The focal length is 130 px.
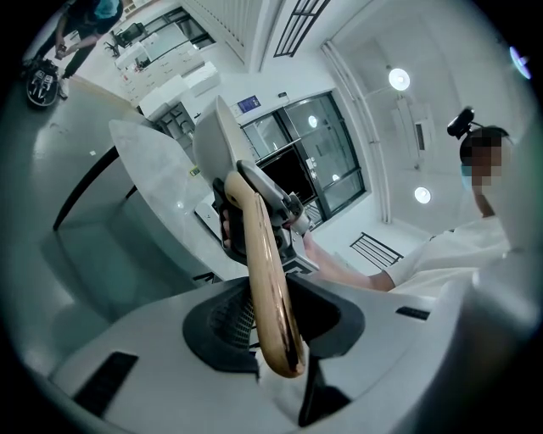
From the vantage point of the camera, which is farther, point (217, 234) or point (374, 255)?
point (374, 255)

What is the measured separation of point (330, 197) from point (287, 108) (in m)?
2.866

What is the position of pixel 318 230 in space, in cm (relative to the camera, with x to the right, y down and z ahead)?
(144.6, 45.3, 375.1)

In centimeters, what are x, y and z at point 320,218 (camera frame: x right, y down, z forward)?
(161.0, 9.7, 403.5)

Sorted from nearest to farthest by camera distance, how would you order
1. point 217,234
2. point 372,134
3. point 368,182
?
point 217,234 → point 372,134 → point 368,182

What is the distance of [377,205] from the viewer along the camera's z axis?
152.64 inches

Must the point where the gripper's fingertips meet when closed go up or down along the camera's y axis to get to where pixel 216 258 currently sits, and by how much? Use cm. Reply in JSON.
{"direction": "down", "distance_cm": 12.0}

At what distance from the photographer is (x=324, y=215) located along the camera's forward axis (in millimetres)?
3879

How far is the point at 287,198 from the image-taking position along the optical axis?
191 millimetres

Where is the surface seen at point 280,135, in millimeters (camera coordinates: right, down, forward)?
(241, -2065, 2978)

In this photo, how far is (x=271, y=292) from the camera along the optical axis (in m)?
0.083

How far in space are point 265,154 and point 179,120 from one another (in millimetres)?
2144

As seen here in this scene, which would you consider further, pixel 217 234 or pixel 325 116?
pixel 325 116

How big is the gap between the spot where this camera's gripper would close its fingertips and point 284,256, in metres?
0.048

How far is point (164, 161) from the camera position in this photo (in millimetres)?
467

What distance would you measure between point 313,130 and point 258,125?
60.55 inches

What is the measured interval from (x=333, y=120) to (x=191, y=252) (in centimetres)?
455.5

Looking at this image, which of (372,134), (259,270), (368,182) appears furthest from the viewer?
(368,182)

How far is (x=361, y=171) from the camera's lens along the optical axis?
12.100 ft

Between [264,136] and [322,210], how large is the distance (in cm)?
271.6

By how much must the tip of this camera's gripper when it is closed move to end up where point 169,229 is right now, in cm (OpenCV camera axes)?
(-31.5, -1.1, 21.7)

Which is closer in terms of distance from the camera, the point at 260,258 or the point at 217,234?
the point at 260,258

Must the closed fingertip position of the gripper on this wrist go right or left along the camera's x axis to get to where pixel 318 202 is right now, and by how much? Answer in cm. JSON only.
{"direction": "right", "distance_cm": 141.7}

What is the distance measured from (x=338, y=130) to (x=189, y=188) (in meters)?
4.408

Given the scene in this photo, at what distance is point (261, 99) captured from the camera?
231.1cm

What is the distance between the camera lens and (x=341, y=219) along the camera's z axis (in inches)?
145.68

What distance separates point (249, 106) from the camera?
2.318m
